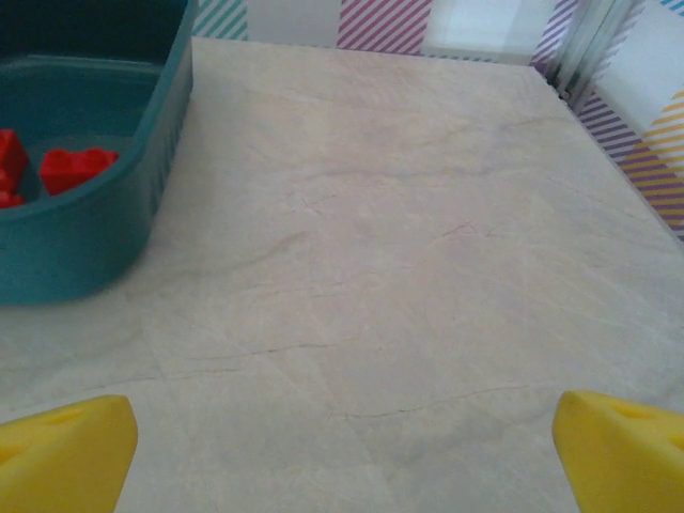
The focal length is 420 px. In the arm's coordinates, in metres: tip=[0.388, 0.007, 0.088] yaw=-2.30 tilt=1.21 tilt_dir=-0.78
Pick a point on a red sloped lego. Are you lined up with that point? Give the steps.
Red sloped lego: at (65, 170)
Going straight down, the gripper lands at: (316, 501)
Gap right in the image ≈ -0.127 m
Gap up in the image ≈ 0.130 m
Image right, in the arm's axes = (cos(yaw), sin(yaw)) = (cos(-2.30), sin(-2.30)) = (-0.666, -0.746)
Image up, in the arm's axes = (-sin(yaw), cos(yaw)) = (0.746, -0.666)
Move = gap right × image right + gap up × image up = -0.127 × (-0.666, -0.746) + 0.130 × (0.746, -0.666) = (0.182, 0.008) m
Goal = tip + move = (0.388, 0.007) + (0.182, 0.008) = (0.570, 0.015) m
Distance to move = √(0.182² + 0.008²) = 0.182 m
Lined up (within 0.02 m)? 0.182 ≥ 0.02, so no
